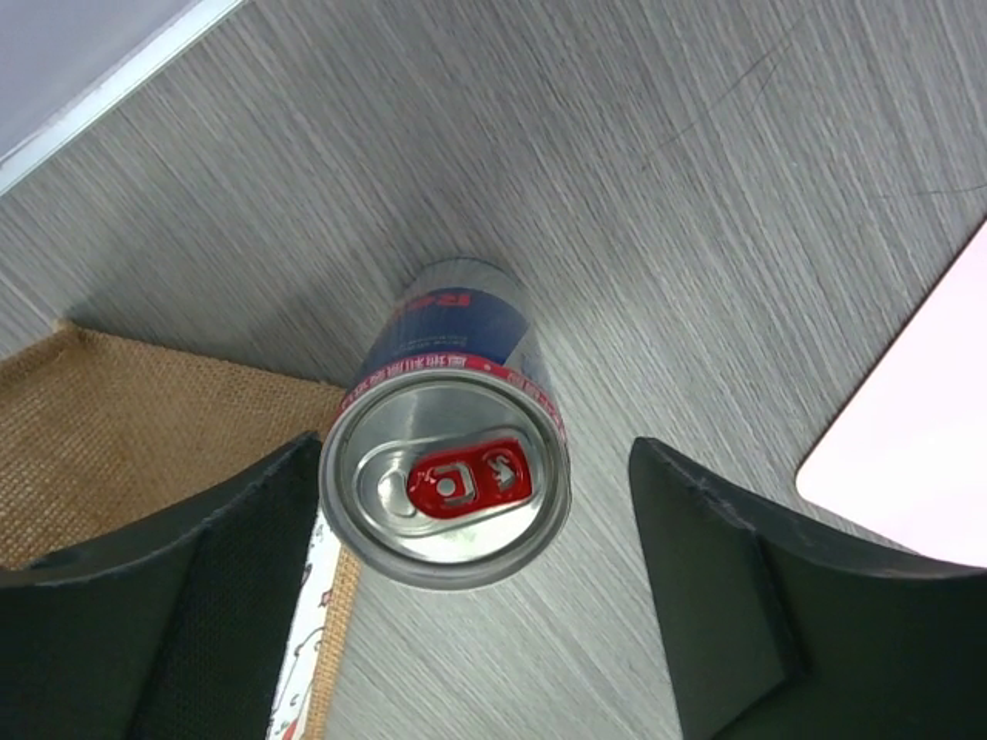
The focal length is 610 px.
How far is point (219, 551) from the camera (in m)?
0.090
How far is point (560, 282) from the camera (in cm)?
24.5
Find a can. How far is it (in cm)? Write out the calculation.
Pixel: (443, 469)
Edges: (357, 377), (570, 490)
Span in pixels = √((570 - 357)² + (490 - 377)²) = 241 px
Actual span ≈ 5.0 cm
Depth = focal length · actual span / span in pixels = 610 · 5.0 / 241 = 12.7 cm
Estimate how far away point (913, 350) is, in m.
0.258
